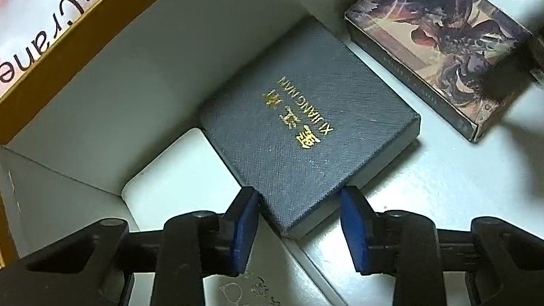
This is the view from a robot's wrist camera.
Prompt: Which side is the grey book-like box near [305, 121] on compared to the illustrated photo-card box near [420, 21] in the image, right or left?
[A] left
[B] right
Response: [A]

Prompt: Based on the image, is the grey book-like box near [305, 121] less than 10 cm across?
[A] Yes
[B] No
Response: [A]

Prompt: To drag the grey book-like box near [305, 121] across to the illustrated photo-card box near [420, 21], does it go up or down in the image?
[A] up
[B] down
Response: [A]

